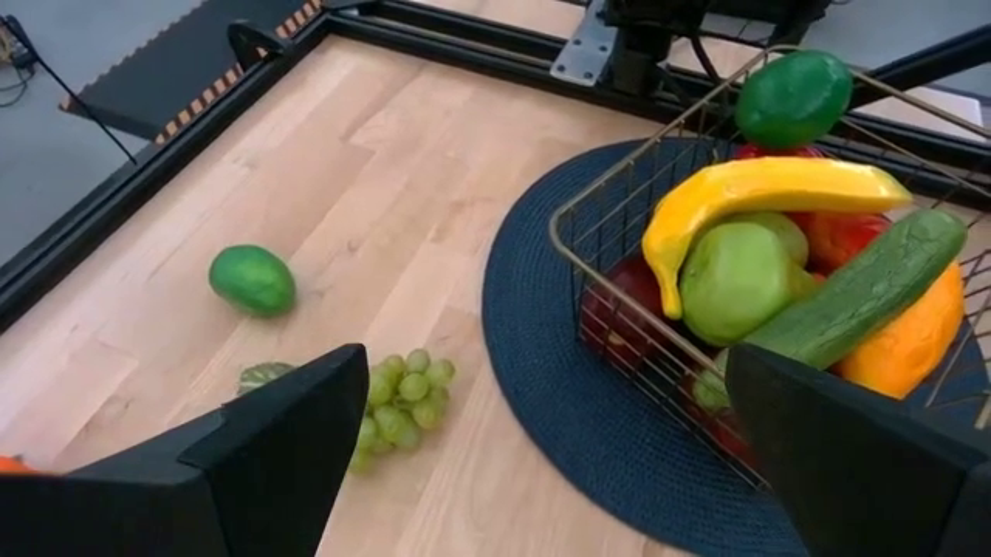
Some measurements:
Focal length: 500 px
Operator: If the cucumber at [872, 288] switched sides relative to the gripper, would it end up on the camera's left?
[A] yes
[B] no
Robot: [A] yes
Operator: If you packed items into a bag while scanning the picture left to right, would the cucumber go in after the green lime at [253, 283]?
[A] no
[B] yes
Robot: [B] yes
Operator: Someone directly in front of the camera, looking back at it, wants to face the green lime. Should they turn right or left?
[A] left
[B] right
Robot: [B] right
